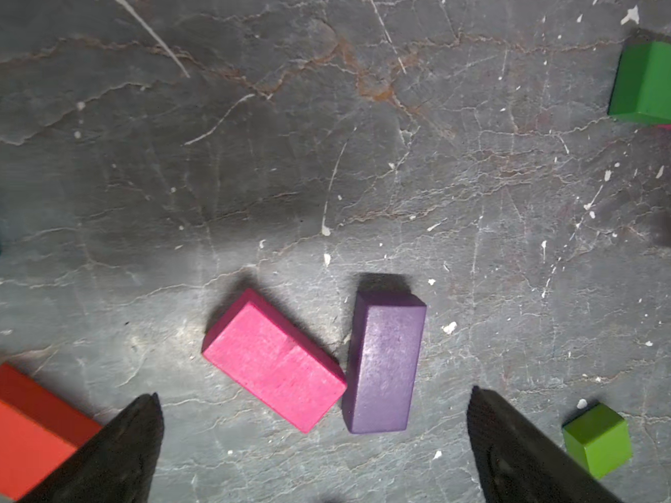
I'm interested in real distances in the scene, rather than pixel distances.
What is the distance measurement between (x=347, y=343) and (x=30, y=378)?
0.133 metres

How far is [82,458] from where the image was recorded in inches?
2.73

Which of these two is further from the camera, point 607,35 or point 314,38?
point 607,35

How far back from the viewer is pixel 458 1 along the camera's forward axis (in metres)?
0.141

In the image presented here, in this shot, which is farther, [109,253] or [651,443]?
[651,443]

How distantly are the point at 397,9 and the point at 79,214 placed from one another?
0.146 m

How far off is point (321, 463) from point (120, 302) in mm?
124

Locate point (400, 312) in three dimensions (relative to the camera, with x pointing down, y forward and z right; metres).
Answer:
(0.025, 0.155, 0.028)

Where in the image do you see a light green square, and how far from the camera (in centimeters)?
(597, 437), 21.1 centimeters

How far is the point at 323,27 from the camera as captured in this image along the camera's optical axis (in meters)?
0.129

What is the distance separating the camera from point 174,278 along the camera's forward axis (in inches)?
5.45

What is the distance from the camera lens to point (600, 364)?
0.218 meters

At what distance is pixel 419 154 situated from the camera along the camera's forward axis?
0.503 feet

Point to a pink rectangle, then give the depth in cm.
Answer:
(274, 359), 14.4 cm

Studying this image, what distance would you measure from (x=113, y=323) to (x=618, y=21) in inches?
10.35

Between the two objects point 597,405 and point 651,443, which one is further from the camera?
point 651,443

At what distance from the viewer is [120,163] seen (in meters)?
0.122

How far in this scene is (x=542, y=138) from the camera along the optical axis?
16.8cm

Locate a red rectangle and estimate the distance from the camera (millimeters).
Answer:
[5,434], 122 millimeters

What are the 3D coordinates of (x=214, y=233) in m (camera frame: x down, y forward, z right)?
(-0.007, 0.138, -0.050)
